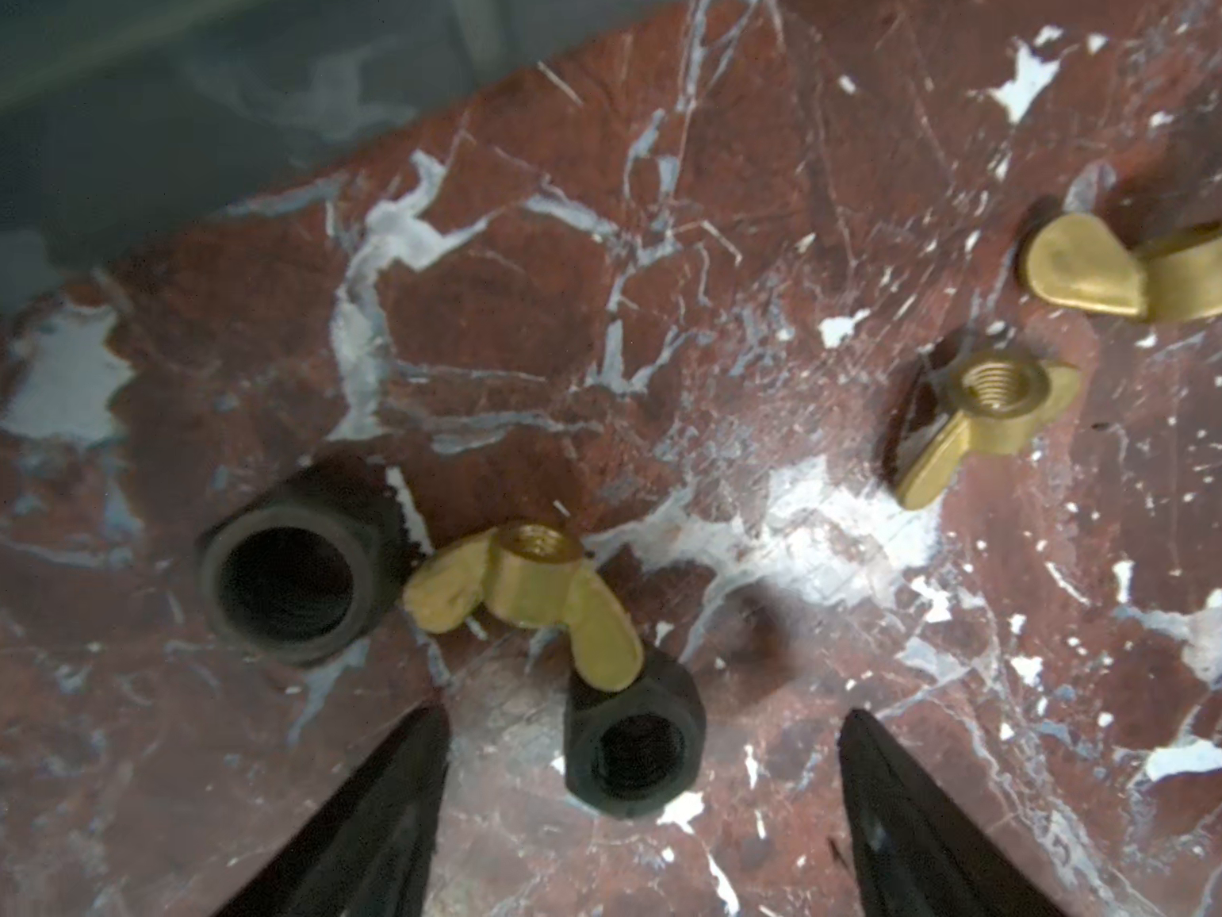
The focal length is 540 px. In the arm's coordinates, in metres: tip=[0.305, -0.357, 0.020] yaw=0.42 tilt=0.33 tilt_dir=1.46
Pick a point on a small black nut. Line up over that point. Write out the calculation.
Small black nut: at (636, 752)
Where the gripper would land: (642, 746)
Gap right in the image: about -0.001 m
Gap up in the image: about -0.003 m
Image right, in the arm's axes = (cos(yaw), sin(yaw)) = (cos(0.42), sin(0.42)) = (0.913, 0.408)
Image up, in the arm's axes = (-sin(yaw), cos(yaw)) = (-0.408, 0.913)
Move = gap right * image right + gap up * image up = -0.001 * (0.913, 0.408) + (-0.003) * (-0.408, 0.913) = (0.000, -0.003) m
Target = tip + move = (0.305, -0.357) + (0.000, -0.003) = (0.305, -0.360) m
Distance to move = sqrt(0.000^2 + (-0.003)^2) = 0.003 m
Lined up before moving (within 0.02 m)? 0.003 < 0.02, so yes
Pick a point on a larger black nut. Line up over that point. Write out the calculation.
Larger black nut: at (287, 569)
Where the gripper would land: (642, 746)
Gap right in the image: about -0.056 m
Gap up in the image: about 0.033 m
Image right, in the arm's axes = (cos(yaw), sin(yaw)) = (cos(0.42), sin(0.42)) = (0.913, 0.408)
Image up, in the arm's axes = (-sin(yaw), cos(yaw)) = (-0.408, 0.913)
Move = gap right * image right + gap up * image up = -0.056 * (0.913, 0.408) + 0.033 * (-0.408, 0.913) = (-0.065, 0.007) m
Target = tip + move = (0.305, -0.357) + (-0.065, 0.007) = (0.240, -0.350) m
Distance to move = sqrt((-0.065)^2 + 0.007^2) = 0.065 m
Lined up before moving (within 0.02 m)? 0.065 >= 0.02, so no
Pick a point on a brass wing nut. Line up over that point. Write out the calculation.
Brass wing nut: at (529, 597)
Where the gripper would land: (642, 746)
Gap right in the image: about -0.018 m
Gap up in the image: about 0.030 m
Image right, in the arm's axes = (cos(yaw), sin(yaw)) = (cos(0.42), sin(0.42)) = (0.913, 0.408)
Image up, in the arm's axes = (-sin(yaw), cos(yaw)) = (-0.408, 0.913)
Move = gap right * image right + gap up * image up = -0.018 * (0.913, 0.408) + 0.030 * (-0.408, 0.913) = (-0.029, 0.020) m
Target = tip + move = (0.305, -0.357) + (-0.029, 0.020) = (0.276, -0.337) m
Distance to move = sqrt((-0.029)^2 + 0.020^2) = 0.035 m
Lined up before moving (within 0.02 m)? 0.035 >= 0.02, so no
